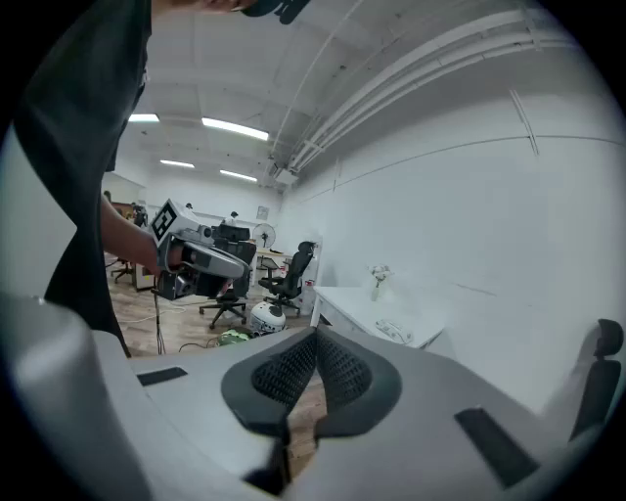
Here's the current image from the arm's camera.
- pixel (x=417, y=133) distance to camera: 126.5 cm
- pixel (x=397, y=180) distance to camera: 153.1 cm
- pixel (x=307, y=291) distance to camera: 265.9 cm
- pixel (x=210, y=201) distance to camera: 535.5 cm
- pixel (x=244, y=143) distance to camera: 390.5 cm
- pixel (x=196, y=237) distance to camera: 22.6 cm
